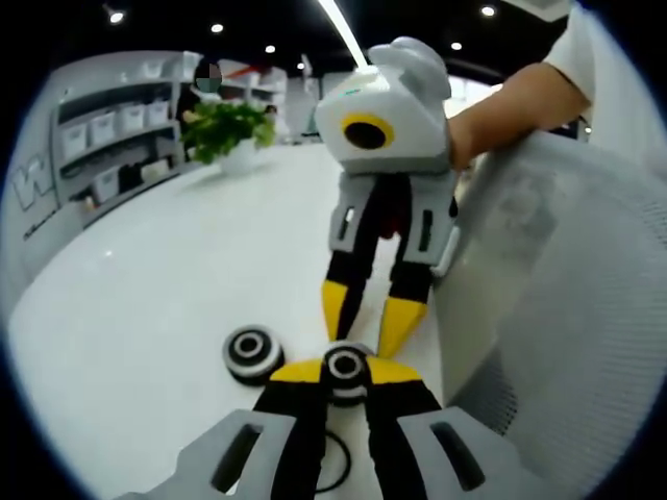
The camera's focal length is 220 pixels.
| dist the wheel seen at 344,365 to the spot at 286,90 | 5125 mm |
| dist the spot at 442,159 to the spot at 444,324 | 133 mm |
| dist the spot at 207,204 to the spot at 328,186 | 289 mm |
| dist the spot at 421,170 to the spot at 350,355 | 121 mm |
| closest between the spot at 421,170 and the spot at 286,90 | the spot at 421,170 |
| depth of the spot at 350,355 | 121 mm |
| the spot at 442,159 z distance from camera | 108 mm |
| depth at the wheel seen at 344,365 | 119 mm |
